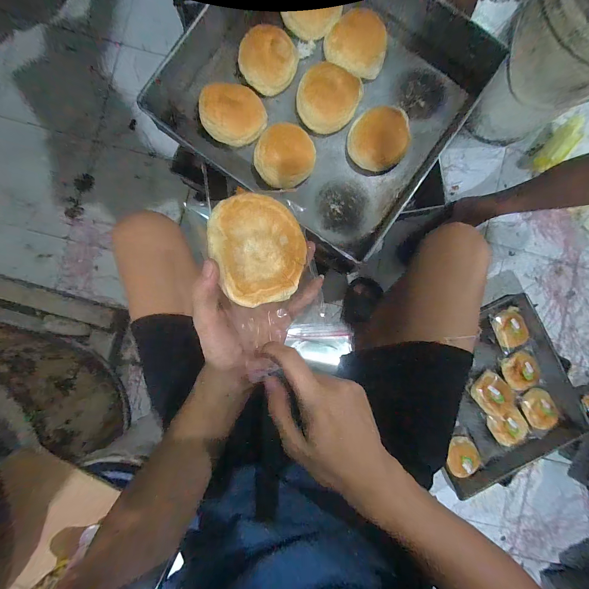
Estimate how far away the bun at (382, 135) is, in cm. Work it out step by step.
Opposite edges: (377, 106), (377, 174)
True size ≈ 11.0 cm
Size in pixels = 174 - 106 = 68 px
Focal length ≈ 280 px
Distance = focal length * true size / size in pixels = 280 * 11.0 / 68 = 45.3 cm
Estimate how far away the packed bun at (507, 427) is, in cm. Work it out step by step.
Opposite edges: (491, 433), (527, 424)
True size ≈ 10.4 cm
Size in pixels = sqrt((527 - 491)^2 + (433 - 424)^2) = 37 px
Distance = focal length * true size / size in pixels = 280 * 10.4 / 37 = 78.7 cm
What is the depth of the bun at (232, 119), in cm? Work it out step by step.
Opposite edges: (198, 114), (267, 114)
True size ≈ 10.8 cm
Size in pixels = 267 - 198 = 69 px
Distance = focal length * true size / size in pixels = 280 * 10.8 / 69 = 43.8 cm
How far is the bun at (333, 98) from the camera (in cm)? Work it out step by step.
Opposite edges: (327, 61), (327, 135)
True size ≈ 11.7 cm
Size in pixels = 135 - 61 = 74 px
Distance = focal length * true size / size in pixels = 280 * 11.7 / 74 = 44.3 cm
